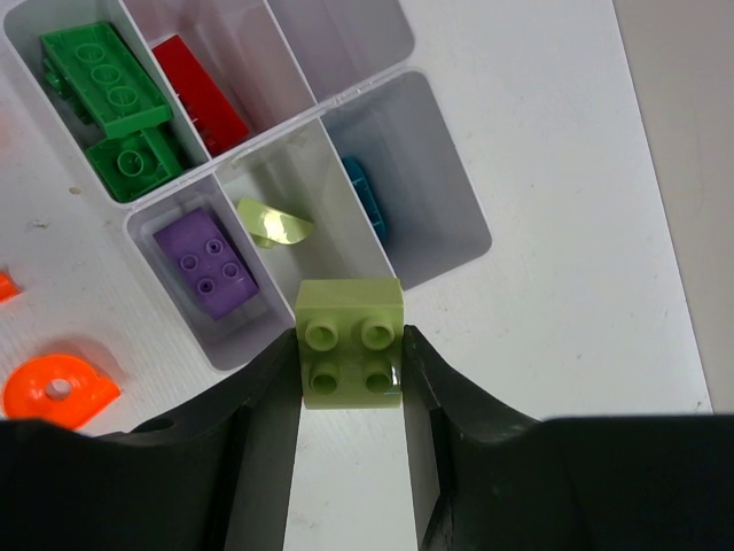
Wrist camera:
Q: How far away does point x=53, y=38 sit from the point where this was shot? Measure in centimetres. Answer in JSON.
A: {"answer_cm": 22}
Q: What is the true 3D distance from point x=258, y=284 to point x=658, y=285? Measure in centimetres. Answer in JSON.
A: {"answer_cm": 43}
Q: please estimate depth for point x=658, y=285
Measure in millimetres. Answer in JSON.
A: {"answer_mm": 479}
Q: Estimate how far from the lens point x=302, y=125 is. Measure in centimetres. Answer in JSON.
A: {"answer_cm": 21}
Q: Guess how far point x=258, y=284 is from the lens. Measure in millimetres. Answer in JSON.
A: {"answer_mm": 277}
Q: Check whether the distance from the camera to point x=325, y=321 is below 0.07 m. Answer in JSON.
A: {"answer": false}
